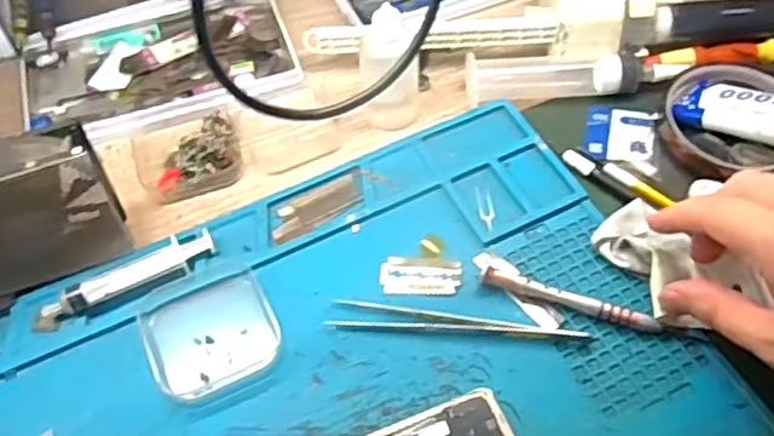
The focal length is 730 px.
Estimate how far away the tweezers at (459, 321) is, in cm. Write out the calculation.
Edge pixels: (350, 321), (589, 338)
Actual span parallel to the image plane ≈ 12.4 cm
Span in the image = √((589 - 350)² + (338 - 321)²) = 240 px
Distance from the camera = focal length · actual span / span in the image = 730 · 12.4 / 240 = 37.7 cm
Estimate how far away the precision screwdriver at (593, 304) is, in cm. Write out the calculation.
Edge pixels: (482, 272), (701, 339)
Actual span parallel to the image plane ≈ 11.8 cm
Span in the image = √((701 - 482)² + (339 - 272)²) = 229 px
Distance from the camera = focal length · actual span / span in the image = 730 · 11.8 / 229 = 37.6 cm
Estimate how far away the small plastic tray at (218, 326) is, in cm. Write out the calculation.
Edge pixels: (147, 359), (274, 312)
Actual span parallel to the image plane ≈ 7.0 cm
Span in the image = √((274 - 147)² + (359 - 312)²) = 135 px
Distance from the camera = focal length · actual span / span in the image = 730 · 7.0 / 135 = 37.9 cm
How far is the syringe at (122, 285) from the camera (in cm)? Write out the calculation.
Edge pixels: (34, 322), (212, 237)
Actual span parallel to the image plane ≈ 10.5 cm
Span in the image = √((212 - 34)² + (322 - 237)²) = 197 px
Distance from the camera = focal length · actual span / span in the image = 730 · 10.5 / 197 = 38.9 cm
